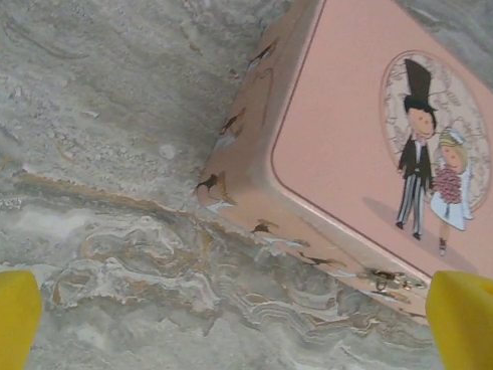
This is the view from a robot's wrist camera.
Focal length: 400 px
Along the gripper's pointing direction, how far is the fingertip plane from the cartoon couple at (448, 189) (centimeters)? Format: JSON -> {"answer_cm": 14.8}
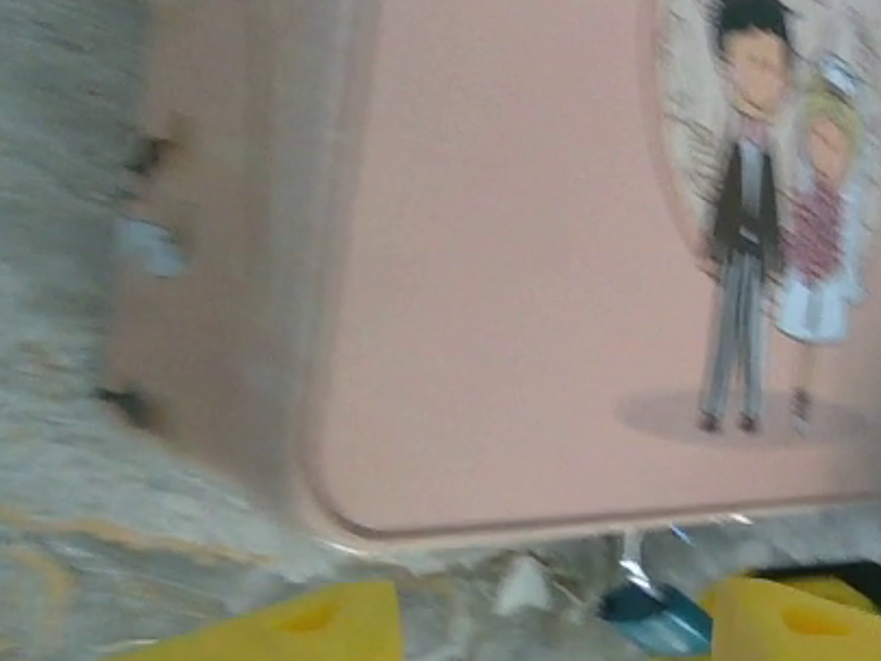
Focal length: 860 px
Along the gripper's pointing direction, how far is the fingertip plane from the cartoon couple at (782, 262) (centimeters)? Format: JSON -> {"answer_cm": 10.8}
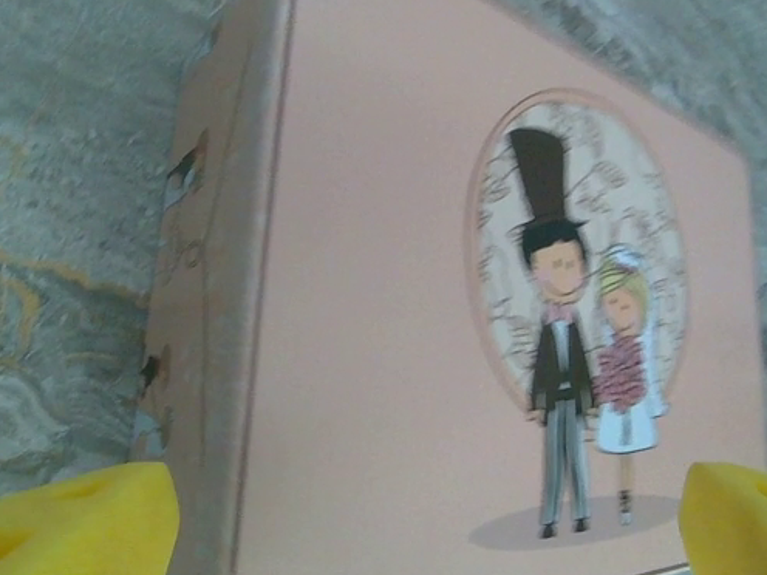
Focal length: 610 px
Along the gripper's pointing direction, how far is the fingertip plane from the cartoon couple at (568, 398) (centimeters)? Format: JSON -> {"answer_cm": 8.0}
